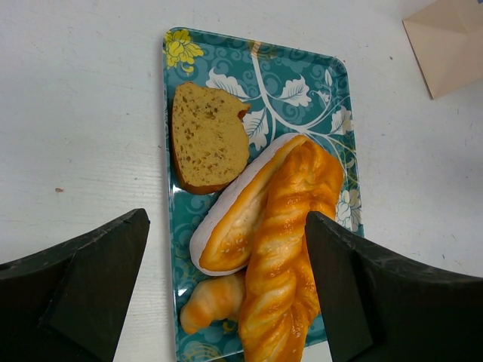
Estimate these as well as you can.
Q: I'd like the real length of the small croissant seen at 211,302, please. I need it in millimetres. Roughly is fine.
A: 67
Q: In the real world, how wide is the small croissant seen at 211,302? I need it in millimetres. Roughly is fine.
A: 40
Q: Estimate the toast slice seen at 207,136's real width, not how big it looks in the image. I need it in millimetres. Roughly is fine.
A: 86
Q: Work out how far the bag seen at 453,38 is from the camera's viewpoint. I need it in millimetres. Roughly is fine.
A: 472
